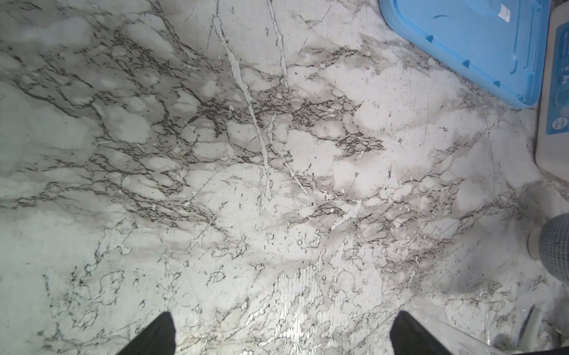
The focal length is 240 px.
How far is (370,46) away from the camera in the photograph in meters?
0.285

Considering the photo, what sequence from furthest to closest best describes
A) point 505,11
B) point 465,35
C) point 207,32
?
point 505,11 → point 465,35 → point 207,32

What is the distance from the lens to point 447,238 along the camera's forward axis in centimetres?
32.9

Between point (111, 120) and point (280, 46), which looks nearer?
point (111, 120)

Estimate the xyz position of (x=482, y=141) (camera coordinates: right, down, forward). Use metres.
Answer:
(0.292, -0.049, 0.366)

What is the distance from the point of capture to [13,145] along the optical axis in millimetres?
159

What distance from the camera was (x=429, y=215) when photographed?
31.6 cm

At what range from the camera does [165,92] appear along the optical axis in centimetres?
19.7

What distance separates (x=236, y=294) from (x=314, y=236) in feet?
0.300

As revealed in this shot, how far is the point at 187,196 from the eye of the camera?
0.201 meters

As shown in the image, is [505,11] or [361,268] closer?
[361,268]

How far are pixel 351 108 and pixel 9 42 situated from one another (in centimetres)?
27.7

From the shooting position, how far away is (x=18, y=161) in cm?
16.0

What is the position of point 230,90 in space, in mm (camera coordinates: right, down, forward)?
(-48, -71, 219)

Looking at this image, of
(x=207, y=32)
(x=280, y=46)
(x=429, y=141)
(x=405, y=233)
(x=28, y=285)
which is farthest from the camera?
(x=429, y=141)

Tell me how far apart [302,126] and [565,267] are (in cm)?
43.2

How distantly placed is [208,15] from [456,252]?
0.397 meters

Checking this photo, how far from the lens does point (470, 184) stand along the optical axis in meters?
0.352

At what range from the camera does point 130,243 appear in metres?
0.183

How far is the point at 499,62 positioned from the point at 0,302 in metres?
0.604

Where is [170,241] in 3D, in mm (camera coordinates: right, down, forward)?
(-92, 49, 194)

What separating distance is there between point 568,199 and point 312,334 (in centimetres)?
57.7

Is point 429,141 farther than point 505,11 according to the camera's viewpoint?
No
